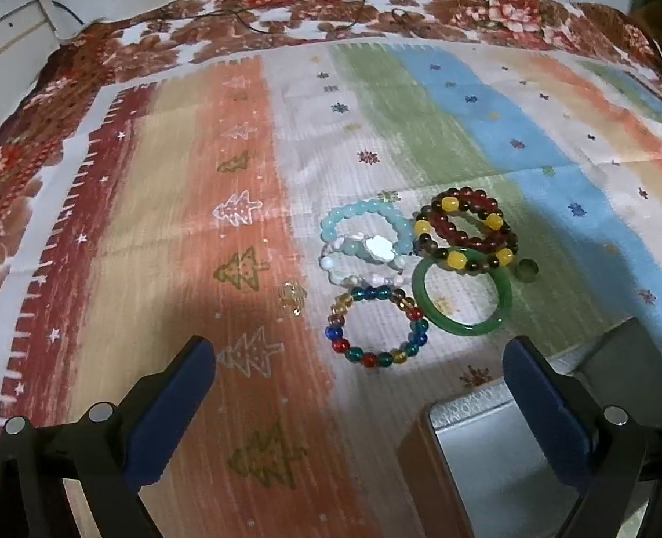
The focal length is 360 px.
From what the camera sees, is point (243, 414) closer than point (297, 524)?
No

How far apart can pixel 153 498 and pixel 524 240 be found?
0.331 meters

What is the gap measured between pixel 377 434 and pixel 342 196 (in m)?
0.200

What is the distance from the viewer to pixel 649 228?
0.273 meters

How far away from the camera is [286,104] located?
41.5cm

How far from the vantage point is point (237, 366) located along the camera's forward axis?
0.695 ft

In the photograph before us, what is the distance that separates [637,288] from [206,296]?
36.0 cm

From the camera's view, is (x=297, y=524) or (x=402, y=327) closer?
(x=297, y=524)

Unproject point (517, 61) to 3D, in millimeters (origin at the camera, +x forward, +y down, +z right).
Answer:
(551, -413, 370)

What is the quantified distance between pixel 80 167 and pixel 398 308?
1.364ft

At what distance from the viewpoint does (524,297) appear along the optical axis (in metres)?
0.239

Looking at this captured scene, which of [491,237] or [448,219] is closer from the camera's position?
[491,237]

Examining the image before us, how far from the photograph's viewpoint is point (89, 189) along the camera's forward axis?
13.07 inches

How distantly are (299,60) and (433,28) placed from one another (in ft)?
1.243

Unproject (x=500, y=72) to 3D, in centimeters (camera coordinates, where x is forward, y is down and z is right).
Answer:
(49.9, -33.9, 29.1)

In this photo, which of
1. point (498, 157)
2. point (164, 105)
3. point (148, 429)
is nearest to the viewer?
point (148, 429)

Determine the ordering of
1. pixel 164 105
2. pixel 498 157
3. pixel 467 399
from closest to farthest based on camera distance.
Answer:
pixel 467 399 < pixel 498 157 < pixel 164 105

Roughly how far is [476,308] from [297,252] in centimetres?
13.8

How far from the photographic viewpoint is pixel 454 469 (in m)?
0.167

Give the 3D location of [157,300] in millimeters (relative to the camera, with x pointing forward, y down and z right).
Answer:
(244, 25, -129)

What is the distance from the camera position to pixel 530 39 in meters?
0.667

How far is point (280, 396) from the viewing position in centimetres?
19.8

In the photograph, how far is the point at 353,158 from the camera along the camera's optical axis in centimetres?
34.1
